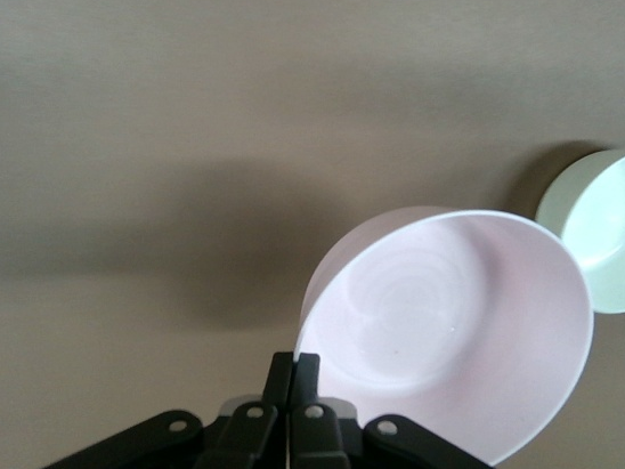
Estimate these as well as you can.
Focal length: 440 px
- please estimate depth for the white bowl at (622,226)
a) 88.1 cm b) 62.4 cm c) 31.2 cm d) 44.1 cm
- c
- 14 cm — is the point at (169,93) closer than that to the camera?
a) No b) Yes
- a
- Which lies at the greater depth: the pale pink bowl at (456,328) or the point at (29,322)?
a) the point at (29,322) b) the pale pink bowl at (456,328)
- a
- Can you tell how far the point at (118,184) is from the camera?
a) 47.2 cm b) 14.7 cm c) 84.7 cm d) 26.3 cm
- d
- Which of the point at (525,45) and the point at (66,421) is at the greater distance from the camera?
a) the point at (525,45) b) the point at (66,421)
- b
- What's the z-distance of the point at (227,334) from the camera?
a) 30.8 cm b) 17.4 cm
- a
